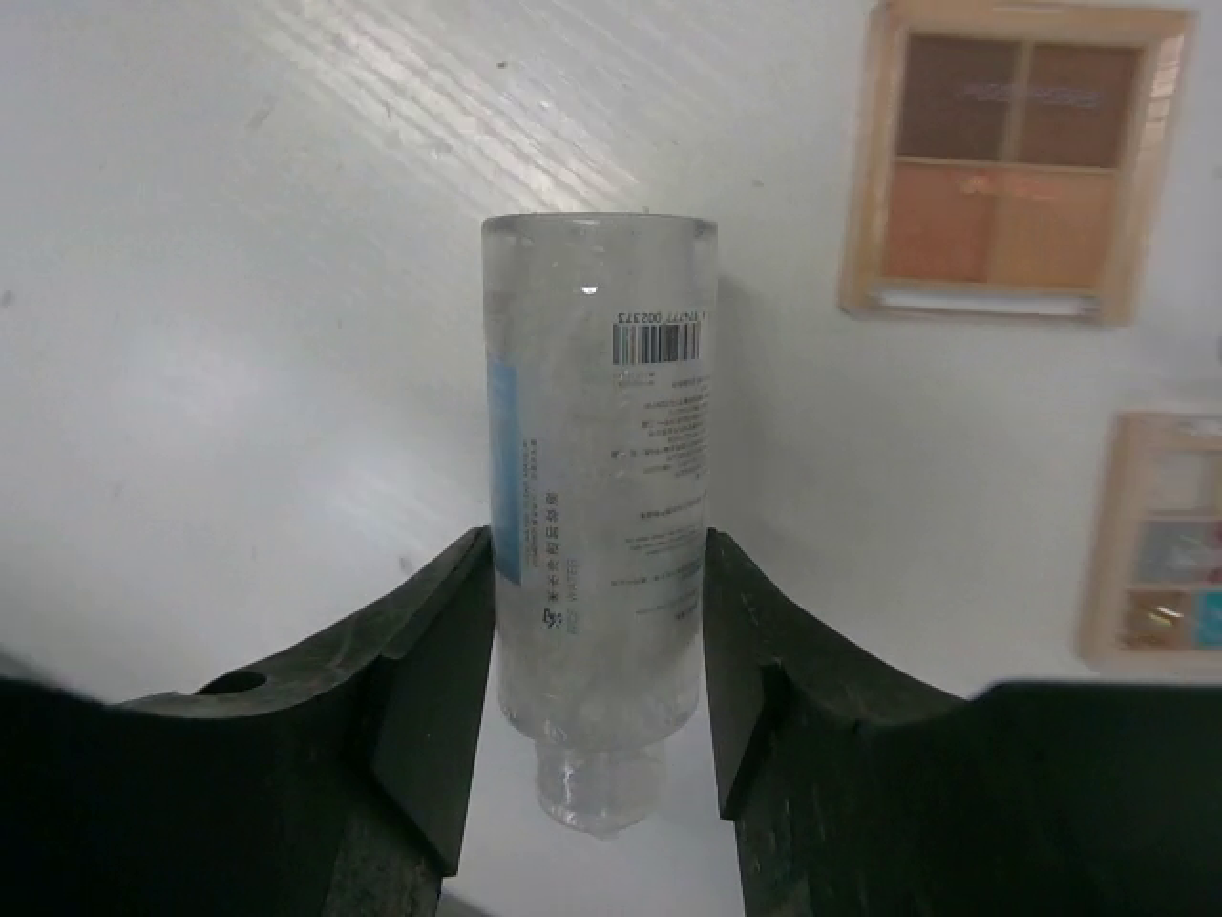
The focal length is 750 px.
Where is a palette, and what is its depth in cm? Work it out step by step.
Location: (1012, 148)
Edges: (859, 152), (1160, 169)
Apparent size = √((1160 - 859)² + (169 - 152)²) = 301 px
Real size ≈ 7.3 cm
Distance = focal length · real size / apparent size = 750 · 7.3 / 301 = 18.2 cm
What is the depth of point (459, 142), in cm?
17.1
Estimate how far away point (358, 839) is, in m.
0.07
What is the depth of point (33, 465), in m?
0.19
